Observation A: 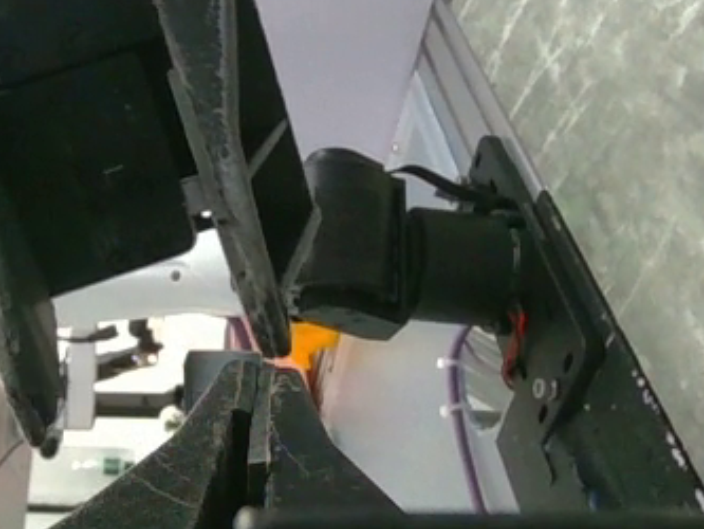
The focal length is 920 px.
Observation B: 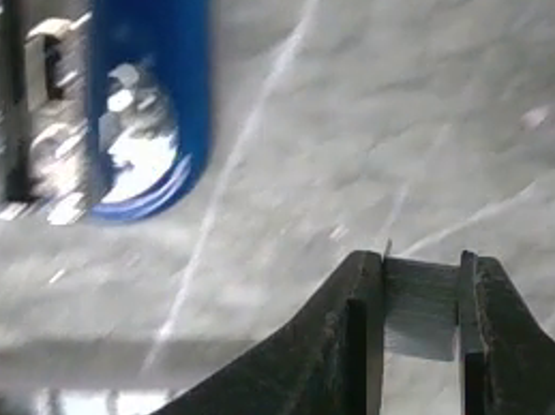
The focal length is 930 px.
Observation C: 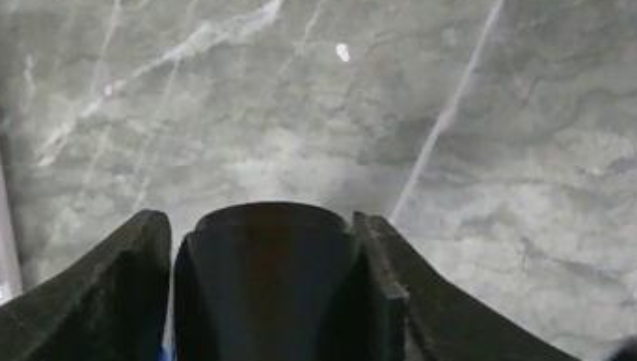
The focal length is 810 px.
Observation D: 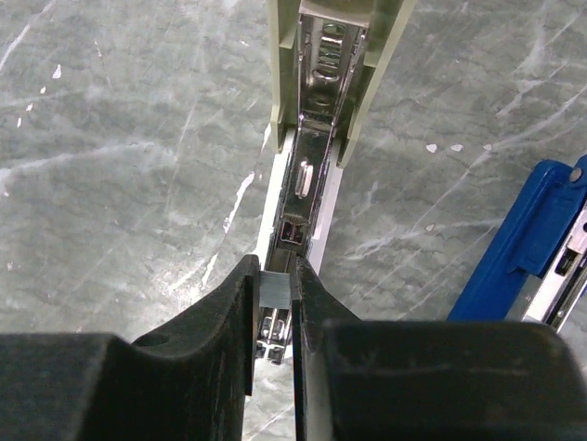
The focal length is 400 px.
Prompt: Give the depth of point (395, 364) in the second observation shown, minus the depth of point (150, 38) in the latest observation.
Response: 2.7 cm

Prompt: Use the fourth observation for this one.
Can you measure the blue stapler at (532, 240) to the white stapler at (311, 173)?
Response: 9.7 cm

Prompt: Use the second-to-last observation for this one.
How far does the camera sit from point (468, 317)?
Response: 9.6 cm

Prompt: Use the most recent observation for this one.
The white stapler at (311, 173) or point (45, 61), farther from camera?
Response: point (45, 61)

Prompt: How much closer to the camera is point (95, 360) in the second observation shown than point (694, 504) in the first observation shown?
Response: 13.2 cm

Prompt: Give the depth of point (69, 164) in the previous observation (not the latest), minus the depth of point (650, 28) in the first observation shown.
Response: -15.1 cm

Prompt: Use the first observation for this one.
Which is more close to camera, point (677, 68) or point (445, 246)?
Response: point (677, 68)

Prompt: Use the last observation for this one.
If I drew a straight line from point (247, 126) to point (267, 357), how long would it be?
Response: 10.3 cm

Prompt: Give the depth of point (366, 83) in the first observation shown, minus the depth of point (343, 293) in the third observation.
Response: 63.6 cm

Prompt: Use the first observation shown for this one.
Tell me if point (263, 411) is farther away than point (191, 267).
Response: no

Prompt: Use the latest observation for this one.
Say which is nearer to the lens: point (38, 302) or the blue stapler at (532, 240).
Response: the blue stapler at (532, 240)

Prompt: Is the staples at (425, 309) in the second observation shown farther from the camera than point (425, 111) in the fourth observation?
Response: no

